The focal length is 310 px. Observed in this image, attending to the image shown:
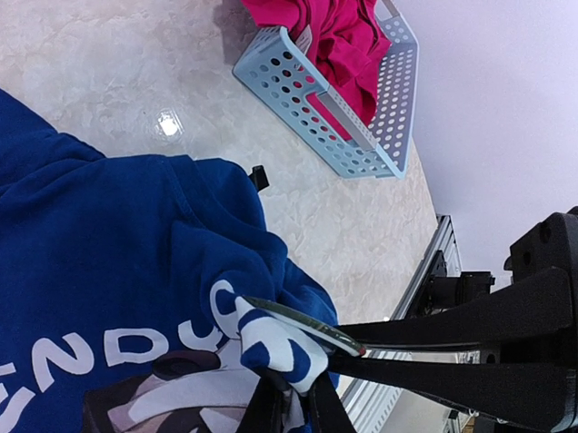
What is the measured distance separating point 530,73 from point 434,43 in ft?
0.622

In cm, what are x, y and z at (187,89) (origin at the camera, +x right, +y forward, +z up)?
(-8.7, 24.9, 11.0)

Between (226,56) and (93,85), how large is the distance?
136mm

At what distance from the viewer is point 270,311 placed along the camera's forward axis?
8.0 cm

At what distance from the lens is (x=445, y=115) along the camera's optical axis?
21.98 inches

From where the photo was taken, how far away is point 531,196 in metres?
0.538

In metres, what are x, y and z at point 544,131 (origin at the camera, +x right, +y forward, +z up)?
(0.484, 0.449, 0.160)

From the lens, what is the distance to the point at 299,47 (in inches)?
9.83

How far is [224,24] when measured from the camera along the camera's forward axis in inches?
10.95

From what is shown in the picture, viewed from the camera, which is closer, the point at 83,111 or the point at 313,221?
the point at 83,111

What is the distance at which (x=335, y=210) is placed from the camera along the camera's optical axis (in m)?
0.379

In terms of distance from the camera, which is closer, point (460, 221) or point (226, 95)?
point (226, 95)

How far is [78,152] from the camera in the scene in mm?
166

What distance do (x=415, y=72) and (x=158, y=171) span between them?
39.2 centimetres

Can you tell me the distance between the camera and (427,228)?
0.584m

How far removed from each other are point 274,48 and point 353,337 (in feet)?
0.752

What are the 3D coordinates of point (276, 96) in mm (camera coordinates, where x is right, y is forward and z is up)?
(-12, 292, 116)

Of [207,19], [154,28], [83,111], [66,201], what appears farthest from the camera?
[207,19]

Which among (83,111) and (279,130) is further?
(279,130)

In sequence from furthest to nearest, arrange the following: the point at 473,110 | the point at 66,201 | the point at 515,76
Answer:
the point at 473,110 > the point at 515,76 > the point at 66,201

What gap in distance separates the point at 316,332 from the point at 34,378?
0.517 feet

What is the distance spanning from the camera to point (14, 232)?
0.131m

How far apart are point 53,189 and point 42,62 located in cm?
10.7
